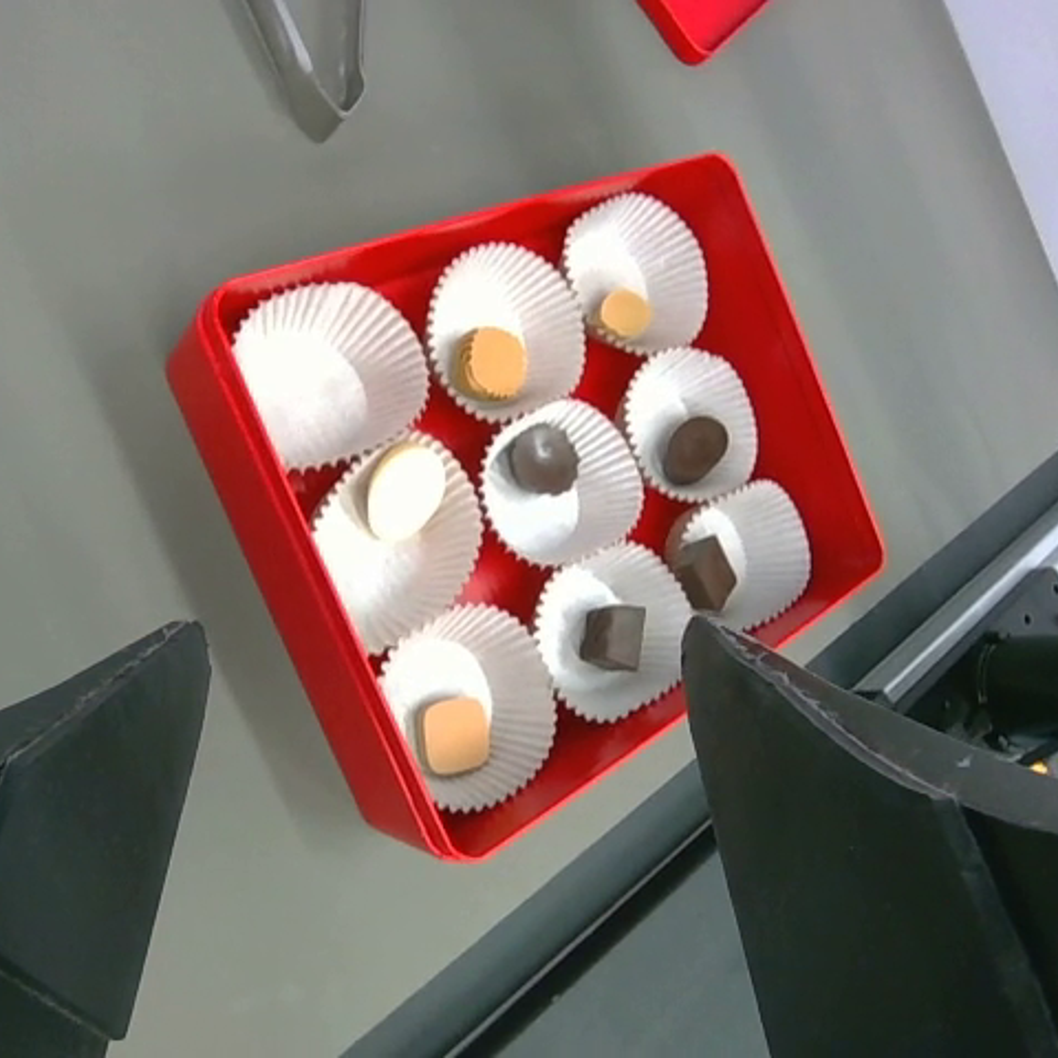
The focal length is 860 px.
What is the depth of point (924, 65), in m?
0.561
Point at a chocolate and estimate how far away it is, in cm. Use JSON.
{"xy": [543, 459], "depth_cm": 35.3}
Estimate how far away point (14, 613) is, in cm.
27.5
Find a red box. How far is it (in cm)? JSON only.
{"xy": [289, 519], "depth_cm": 26.4}
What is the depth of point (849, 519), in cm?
38.7
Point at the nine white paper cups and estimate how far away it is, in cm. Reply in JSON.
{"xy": [327, 371], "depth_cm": 31.9}
